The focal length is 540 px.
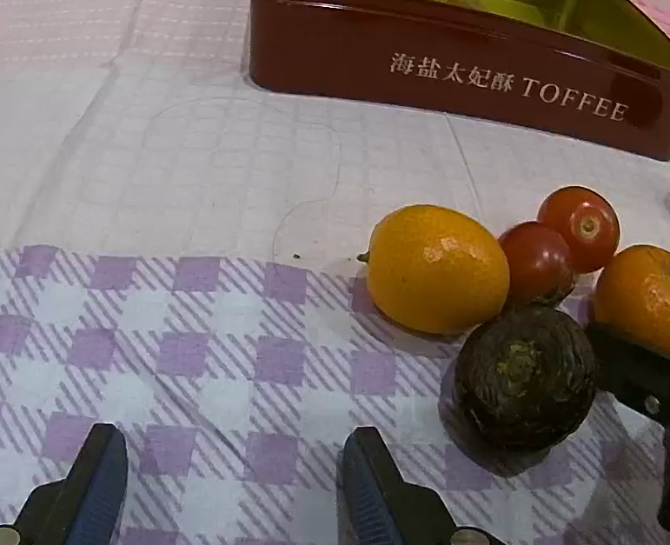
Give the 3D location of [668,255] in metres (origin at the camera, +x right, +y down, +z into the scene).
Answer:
(0.110, -0.007, 0.150)

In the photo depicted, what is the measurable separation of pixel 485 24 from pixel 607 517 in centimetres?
17.9

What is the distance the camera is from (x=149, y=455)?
0.379ft

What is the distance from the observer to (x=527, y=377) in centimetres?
12.2

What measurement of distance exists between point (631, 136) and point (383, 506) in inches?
9.15

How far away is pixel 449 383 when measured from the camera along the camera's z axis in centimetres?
14.3

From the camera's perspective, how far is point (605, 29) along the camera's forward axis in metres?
0.31

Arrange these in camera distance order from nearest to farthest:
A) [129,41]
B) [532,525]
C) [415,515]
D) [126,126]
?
1. [415,515]
2. [532,525]
3. [126,126]
4. [129,41]

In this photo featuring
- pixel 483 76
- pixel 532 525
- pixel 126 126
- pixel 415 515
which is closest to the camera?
pixel 415 515

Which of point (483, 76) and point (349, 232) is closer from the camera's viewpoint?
point (349, 232)

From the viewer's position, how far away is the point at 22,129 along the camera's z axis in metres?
0.18

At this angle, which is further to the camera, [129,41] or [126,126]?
[129,41]

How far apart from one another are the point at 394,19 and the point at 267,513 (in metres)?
0.18

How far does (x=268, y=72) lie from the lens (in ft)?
0.70

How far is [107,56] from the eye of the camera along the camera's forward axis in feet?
0.74

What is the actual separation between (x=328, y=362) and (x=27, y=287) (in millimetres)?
90

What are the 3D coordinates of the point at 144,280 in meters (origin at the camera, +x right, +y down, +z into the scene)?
(-0.054, 0.002, 0.146)

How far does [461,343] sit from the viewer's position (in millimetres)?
151

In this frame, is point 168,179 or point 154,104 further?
point 154,104

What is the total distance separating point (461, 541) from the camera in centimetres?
7.8

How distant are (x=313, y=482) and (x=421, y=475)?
0.03 metres

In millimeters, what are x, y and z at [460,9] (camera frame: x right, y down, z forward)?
(53, -103, 190)
